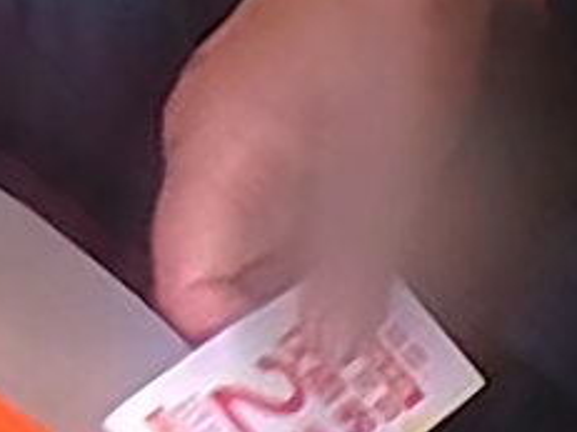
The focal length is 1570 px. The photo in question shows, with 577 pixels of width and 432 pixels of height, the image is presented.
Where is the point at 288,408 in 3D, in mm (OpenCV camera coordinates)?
(0, 47, 384)

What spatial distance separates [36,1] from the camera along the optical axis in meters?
0.542

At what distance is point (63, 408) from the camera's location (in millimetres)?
549

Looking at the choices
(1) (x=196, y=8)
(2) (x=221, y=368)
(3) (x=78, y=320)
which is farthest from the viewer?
(3) (x=78, y=320)

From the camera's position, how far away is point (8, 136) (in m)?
0.533

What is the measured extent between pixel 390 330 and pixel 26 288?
0.707ft

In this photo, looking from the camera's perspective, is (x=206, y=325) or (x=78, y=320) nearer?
(x=206, y=325)

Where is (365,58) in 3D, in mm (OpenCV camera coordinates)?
(18, -37, 376)

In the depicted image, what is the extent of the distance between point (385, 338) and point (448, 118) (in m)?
0.059

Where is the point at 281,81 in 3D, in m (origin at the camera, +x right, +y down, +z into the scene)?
(-0.002, -0.032, 0.378)

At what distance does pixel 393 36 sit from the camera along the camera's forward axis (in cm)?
37.4

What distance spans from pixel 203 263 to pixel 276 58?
0.173 feet

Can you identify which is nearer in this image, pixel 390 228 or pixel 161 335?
pixel 390 228

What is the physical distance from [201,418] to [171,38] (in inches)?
7.25

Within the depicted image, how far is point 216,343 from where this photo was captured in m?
0.383

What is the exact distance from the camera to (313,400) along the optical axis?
38.8 cm

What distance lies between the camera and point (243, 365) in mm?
383

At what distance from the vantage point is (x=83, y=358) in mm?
568

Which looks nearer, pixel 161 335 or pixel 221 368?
pixel 221 368

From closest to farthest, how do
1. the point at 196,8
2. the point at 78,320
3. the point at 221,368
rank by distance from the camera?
1. the point at 221,368
2. the point at 196,8
3. the point at 78,320

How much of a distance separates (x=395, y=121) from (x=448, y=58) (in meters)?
0.020

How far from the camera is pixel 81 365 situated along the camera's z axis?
1.855 feet

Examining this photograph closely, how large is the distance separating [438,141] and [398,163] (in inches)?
0.44
